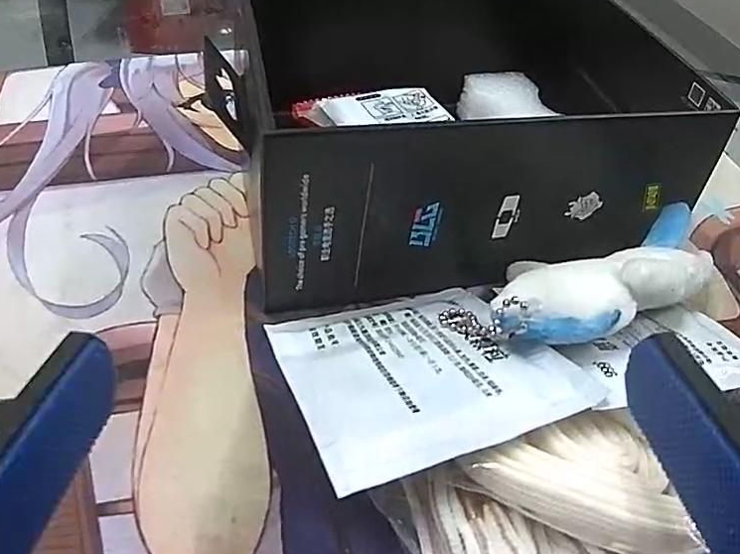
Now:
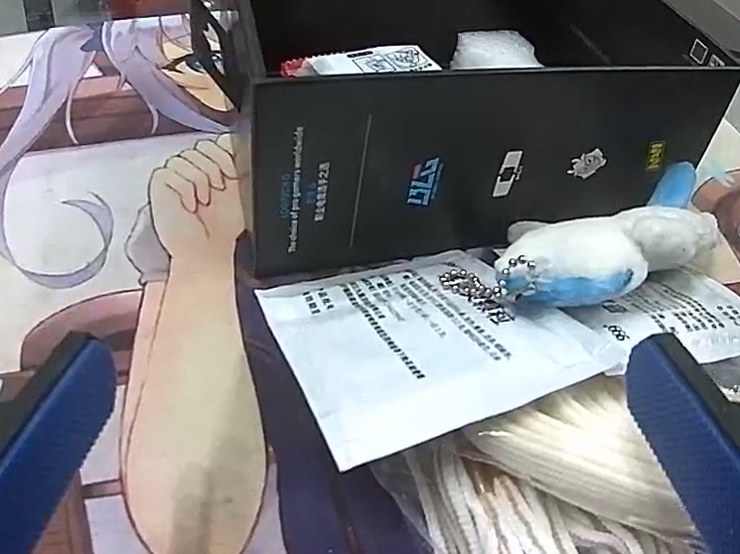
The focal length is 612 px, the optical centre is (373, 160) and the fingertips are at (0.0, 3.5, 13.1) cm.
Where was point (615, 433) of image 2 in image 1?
[600, 465]
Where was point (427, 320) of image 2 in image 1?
[425, 356]
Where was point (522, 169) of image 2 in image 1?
[520, 212]
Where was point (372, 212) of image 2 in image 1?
[376, 253]
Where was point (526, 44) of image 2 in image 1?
[531, 85]
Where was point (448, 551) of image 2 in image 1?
out of view
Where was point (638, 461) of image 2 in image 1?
[621, 491]
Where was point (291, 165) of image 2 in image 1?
[298, 209]
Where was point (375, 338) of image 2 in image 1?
[375, 373]
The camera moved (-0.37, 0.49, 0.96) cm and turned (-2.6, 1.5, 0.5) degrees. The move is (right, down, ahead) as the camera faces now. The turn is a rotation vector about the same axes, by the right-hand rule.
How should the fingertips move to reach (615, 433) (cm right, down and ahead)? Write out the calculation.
In image 1: (600, 465)
Lens distortion: significant, but it mostly cancels in the depth
Without the rotation = (600, 465) rotated by (2.6, -1.5, -0.5) degrees = (580, 427)
Shift in x = 580 - 615 = -35 px
Pixels from centre = 580 - 373 = 207 px
Depth = (focal length × move right - pixels from centre × move ahead) / shift = (612 × (-0.37) - 207 × 0.96) / (-35) = (-226.44 - 198.72) / (-35) = -425.16 / (-35) = 12.1 cm
Right of the camera ≈ 5.5 cm
Down from the camera ≈ 6.2 cm
From the fingertips = (right, down, depth) - fingertips = (5.5, 6.2, 12.1) - (0.0, 3.5, 13.1) = (5.5, 2.7, -1.0) cm
If I closed now, would that point be between the fingertips? no
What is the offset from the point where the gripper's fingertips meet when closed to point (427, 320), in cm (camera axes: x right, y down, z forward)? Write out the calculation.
In image 1: (425, 356)
Lens distortion: small
Without the rotation = (425, 356) rotated by (2.6, -1.5, -0.5) degrees = (410, 325)
Shift in x = 410 - 427 = -17 px
Pixels from centre = 410 - 373 = 37 px
Depth = (focal length × move right - pixels from centre × move ahead) / shift = (612 × (-0.37) - 37 × 0.96) / (-17) = (-226.44 - 35.52) / (-17) = -261.96 / (-17) = 15.4 cm
Right of the camera = (x - centre x) × depth / focal length = (427 - 373) × 15.4 / 612 = 1.4 cm
Down from the camera = (y - centre y) × depth / focal length = (320 - 160) × 15.4 / 612 = 4.0 cm
From the fingertips = (right, down, depth) - fingertips = (1.4, 4.0, 15.4) - (0.0, 3.5, 13.1) = (1.4, 0.5, 2.3) cm
If I closed now, would that point be between the fingertips? no
